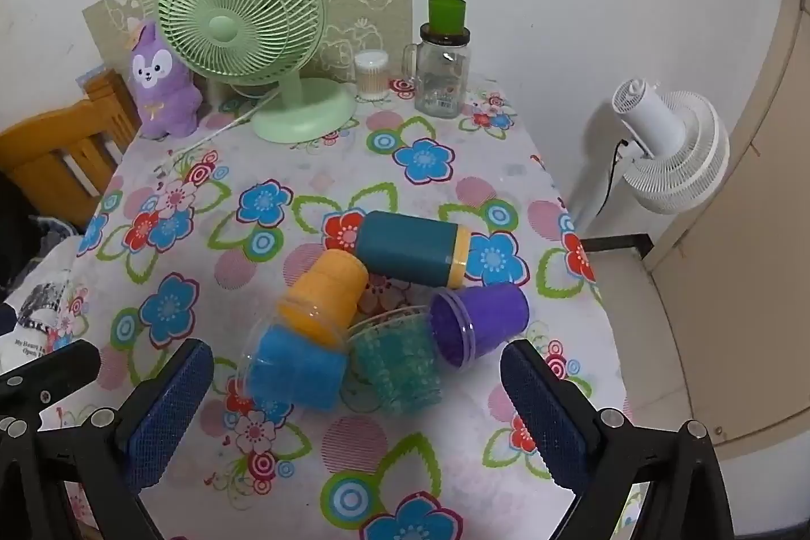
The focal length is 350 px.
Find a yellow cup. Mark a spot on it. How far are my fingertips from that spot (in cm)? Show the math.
Where the fingertips would meet: pixel (358, 339), depth ≈ 12.9 cm
Yellow cup: pixel (335, 281), depth ≈ 30.5 cm
Ahead = object depth − fingertip depth = 30.5 − 12.9 = 17.6 cm
Right of the fingertips ≈ -1.9 cm
Down from the fingertips ≈ -0.3 cm
Total distance = √(ahead² + right² + down²) = √(17.6² + (-1.9)² + (-0.3)²) = 17.7 cm
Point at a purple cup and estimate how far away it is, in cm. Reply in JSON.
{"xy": [471, 320], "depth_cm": 25.4}
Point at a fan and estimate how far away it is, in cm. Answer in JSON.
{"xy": [240, 1], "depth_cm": 28.8}
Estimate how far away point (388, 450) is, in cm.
26.6
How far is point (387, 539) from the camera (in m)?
0.217
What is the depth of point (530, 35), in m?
0.514
